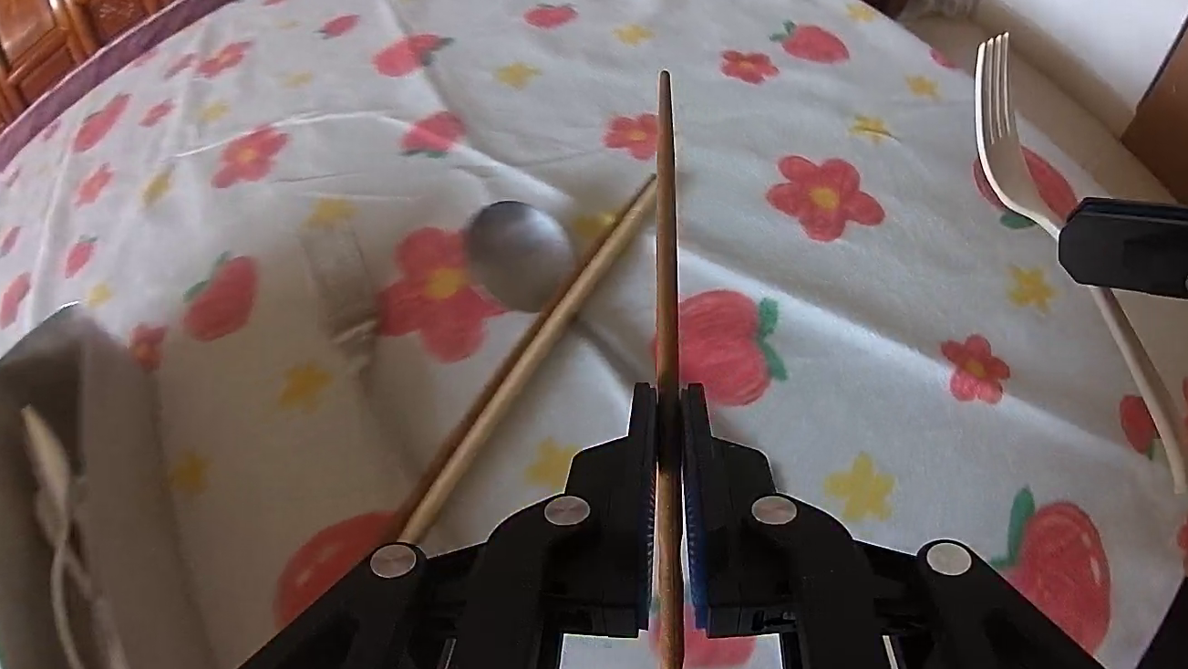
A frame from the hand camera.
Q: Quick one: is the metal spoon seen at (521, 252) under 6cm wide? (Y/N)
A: Y
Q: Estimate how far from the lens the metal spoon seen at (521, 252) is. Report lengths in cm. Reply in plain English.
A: The distance between the lens and the metal spoon seen at (521, 252) is 22.1cm.
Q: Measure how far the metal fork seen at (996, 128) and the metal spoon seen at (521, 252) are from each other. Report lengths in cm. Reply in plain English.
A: A string stretched from the metal fork seen at (996, 128) to the metal spoon seen at (521, 252) would measure 17.7cm.
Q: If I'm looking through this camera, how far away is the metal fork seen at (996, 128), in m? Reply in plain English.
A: The camera is separated from the metal fork seen at (996, 128) by 0.125m.
